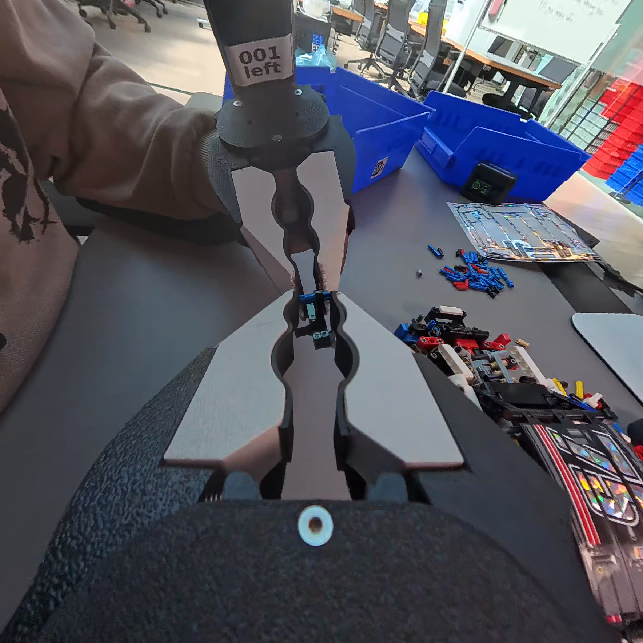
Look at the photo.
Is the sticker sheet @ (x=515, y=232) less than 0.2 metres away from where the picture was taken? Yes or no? No
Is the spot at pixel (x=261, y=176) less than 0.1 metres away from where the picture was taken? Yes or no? No
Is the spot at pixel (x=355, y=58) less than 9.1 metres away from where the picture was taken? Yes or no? Yes
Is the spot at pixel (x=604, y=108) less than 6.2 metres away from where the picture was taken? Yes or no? Yes
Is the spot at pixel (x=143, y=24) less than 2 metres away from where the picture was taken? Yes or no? No
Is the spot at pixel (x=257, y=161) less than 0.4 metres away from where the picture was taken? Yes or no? Yes
